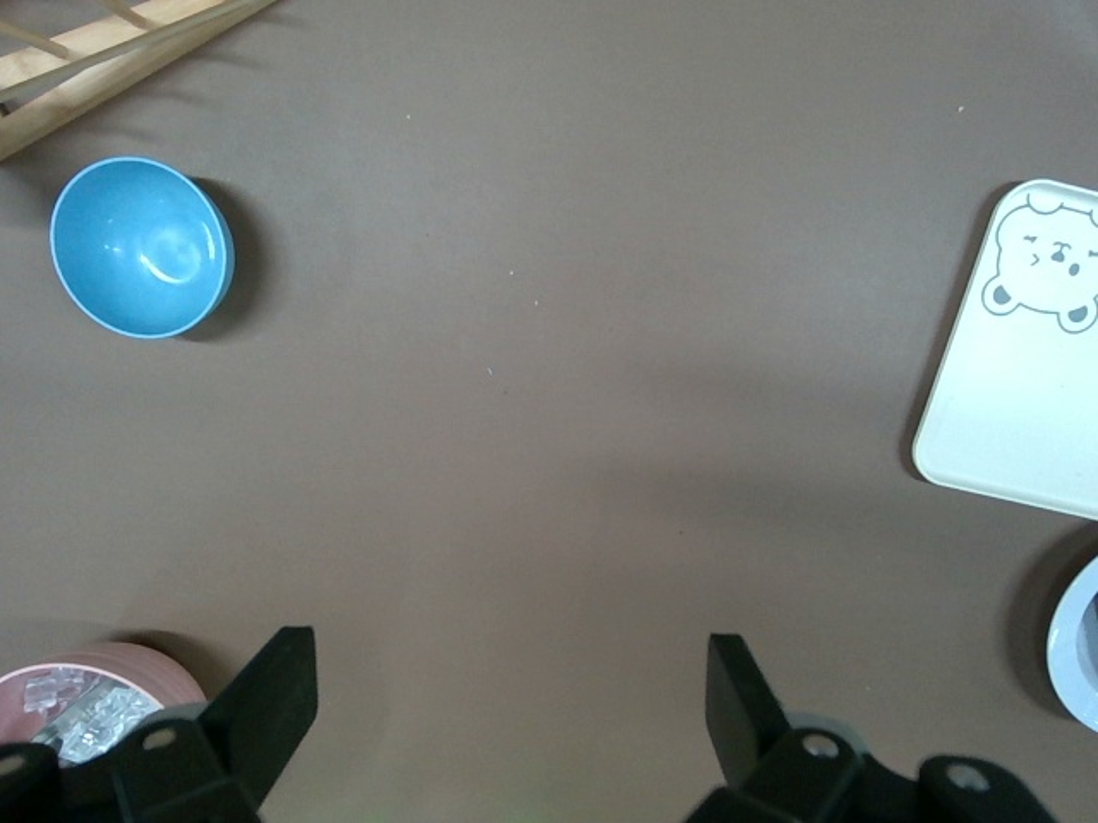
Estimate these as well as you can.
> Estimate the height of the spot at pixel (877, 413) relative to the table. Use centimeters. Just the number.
0.0
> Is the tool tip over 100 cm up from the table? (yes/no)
no
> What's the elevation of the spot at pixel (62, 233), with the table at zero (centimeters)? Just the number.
4.8
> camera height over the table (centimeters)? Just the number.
57.6
